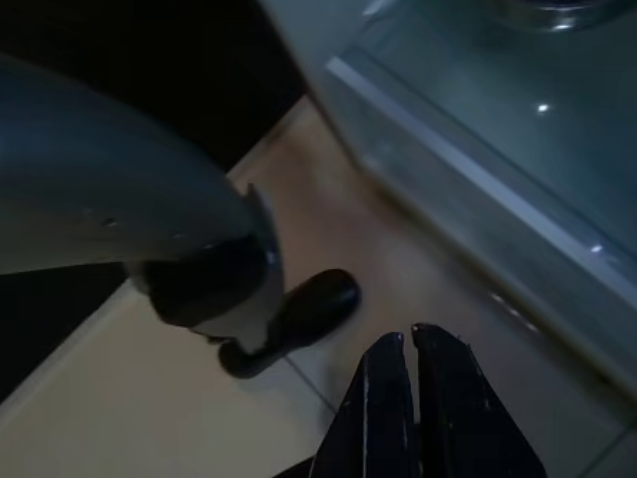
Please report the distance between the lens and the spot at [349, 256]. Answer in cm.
75.4cm
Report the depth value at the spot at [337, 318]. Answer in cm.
71.9cm
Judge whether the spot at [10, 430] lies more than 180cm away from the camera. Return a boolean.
False
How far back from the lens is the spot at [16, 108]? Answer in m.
0.224m
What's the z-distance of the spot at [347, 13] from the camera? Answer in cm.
42.1cm
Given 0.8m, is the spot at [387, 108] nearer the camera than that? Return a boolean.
True
